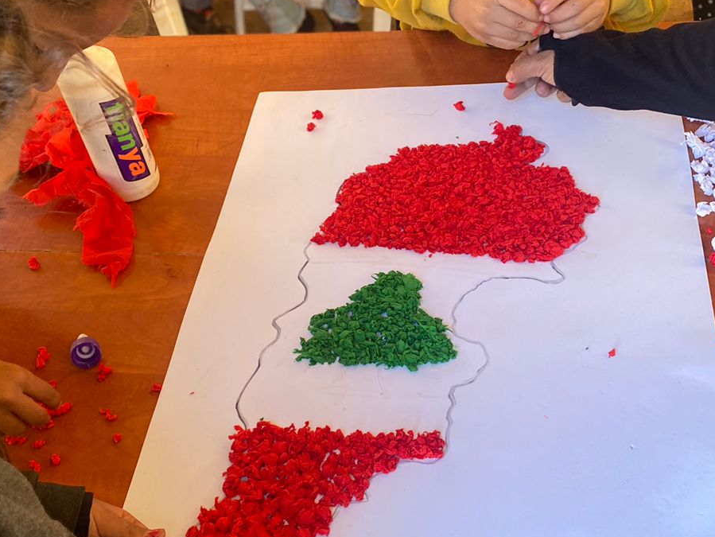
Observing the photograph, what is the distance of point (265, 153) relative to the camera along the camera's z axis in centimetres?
103

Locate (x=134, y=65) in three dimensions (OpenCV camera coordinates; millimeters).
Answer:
(-302, -275, 1180)

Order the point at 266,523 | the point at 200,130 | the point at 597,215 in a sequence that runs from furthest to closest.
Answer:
the point at 200,130, the point at 597,215, the point at 266,523

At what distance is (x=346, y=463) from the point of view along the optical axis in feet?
2.41

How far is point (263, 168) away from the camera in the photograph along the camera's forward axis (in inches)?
40.0

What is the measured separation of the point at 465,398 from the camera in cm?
77

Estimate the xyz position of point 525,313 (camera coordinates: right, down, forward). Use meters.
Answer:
(0.16, 0.04, 0.82)

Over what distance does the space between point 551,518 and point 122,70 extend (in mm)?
825

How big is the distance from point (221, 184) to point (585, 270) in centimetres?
43

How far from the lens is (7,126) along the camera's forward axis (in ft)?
1.72

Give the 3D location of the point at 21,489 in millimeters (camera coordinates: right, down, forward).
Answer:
(-225, 149, 581)

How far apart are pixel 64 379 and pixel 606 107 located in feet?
2.17

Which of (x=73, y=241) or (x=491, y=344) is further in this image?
(x=73, y=241)

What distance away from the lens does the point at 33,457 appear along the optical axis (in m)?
0.78

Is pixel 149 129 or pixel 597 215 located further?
pixel 149 129

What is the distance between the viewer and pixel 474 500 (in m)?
0.70

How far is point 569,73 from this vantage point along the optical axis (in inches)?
38.0

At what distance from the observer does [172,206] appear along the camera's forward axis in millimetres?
992

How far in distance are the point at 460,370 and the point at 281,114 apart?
0.44 metres

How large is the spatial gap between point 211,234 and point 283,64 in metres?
0.30

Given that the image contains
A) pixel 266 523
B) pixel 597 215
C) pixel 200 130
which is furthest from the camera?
pixel 200 130

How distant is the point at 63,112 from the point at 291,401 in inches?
20.7

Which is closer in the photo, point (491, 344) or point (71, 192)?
point (491, 344)
